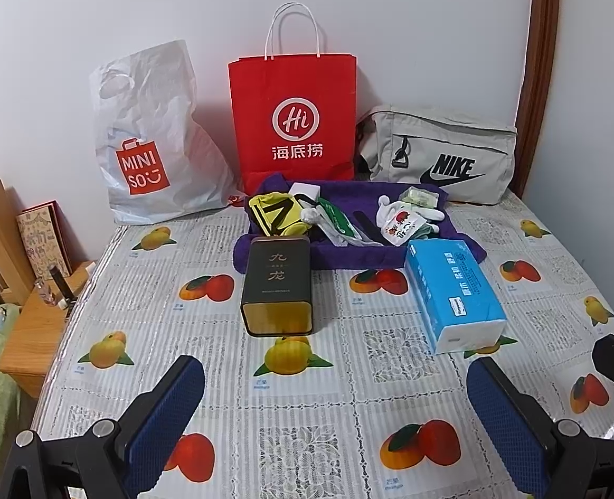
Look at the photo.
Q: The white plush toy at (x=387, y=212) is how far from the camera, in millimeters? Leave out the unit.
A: 550
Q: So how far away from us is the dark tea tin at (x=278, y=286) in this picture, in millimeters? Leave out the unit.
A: 362
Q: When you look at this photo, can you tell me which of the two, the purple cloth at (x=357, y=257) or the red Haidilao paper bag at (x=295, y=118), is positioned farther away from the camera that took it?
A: red Haidilao paper bag
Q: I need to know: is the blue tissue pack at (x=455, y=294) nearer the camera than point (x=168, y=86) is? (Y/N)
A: Y
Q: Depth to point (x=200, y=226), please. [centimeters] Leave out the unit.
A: 57
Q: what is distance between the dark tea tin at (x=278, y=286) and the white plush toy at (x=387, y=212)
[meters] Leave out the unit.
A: 0.28
